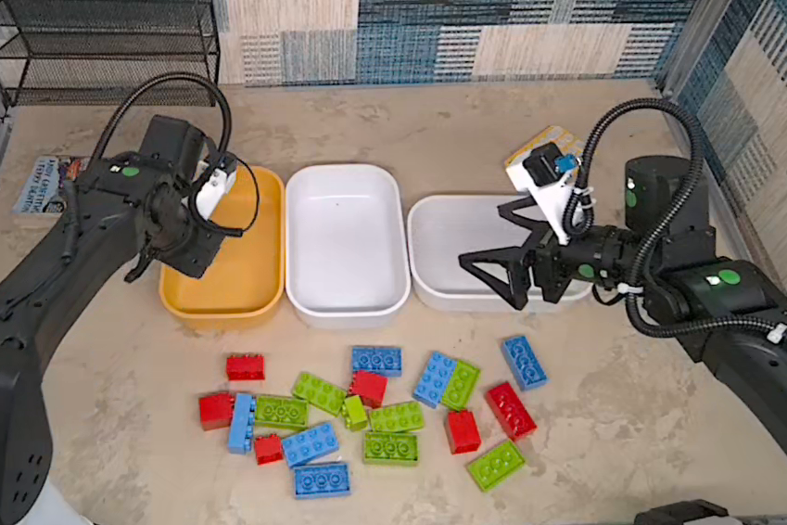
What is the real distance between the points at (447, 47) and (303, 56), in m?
0.251
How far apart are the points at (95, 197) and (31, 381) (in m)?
0.187
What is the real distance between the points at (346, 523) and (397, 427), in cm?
12.5
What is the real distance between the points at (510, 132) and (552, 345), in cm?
39.6
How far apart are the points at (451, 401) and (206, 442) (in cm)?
30.7
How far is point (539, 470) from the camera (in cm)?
83.2
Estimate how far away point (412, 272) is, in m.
0.929
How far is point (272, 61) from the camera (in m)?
1.239
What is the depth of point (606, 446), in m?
0.852
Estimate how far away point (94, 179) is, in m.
0.626
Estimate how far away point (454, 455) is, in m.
0.837
